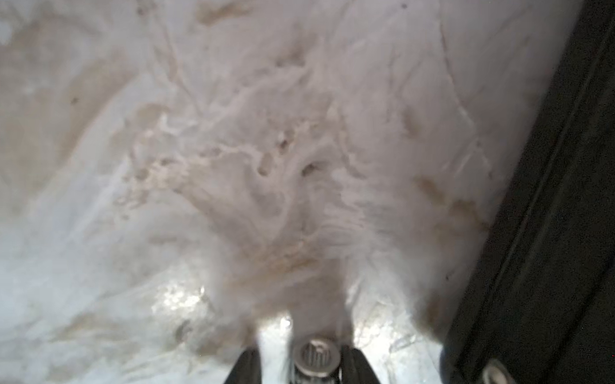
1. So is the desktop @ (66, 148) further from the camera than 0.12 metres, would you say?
No.
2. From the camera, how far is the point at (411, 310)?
0.09 metres, roughly.
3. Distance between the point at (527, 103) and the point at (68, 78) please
It's about 0.11 metres.
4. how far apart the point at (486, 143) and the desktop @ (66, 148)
Roughly 0.11 metres.
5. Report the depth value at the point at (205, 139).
Depth: 0.07 metres.
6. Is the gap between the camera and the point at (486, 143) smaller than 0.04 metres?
No.
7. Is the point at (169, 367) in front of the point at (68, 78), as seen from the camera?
No.
